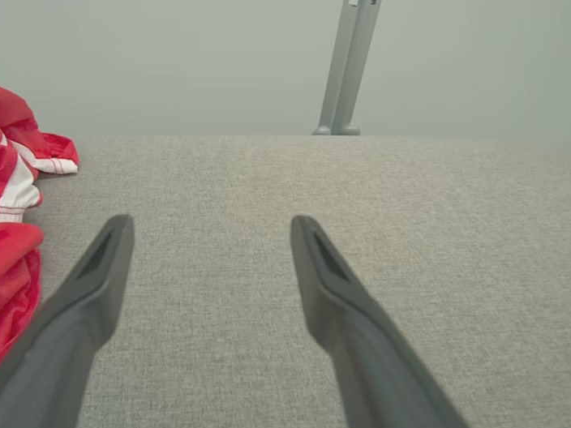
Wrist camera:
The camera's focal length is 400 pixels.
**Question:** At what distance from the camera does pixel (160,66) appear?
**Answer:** 0.628 m

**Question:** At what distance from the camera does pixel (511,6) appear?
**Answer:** 0.776 m

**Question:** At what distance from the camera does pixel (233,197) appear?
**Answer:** 0.307 m

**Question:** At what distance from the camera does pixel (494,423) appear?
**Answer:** 0.201 m

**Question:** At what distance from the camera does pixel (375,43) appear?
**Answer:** 0.736 m

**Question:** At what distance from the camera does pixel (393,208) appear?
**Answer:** 0.322 m

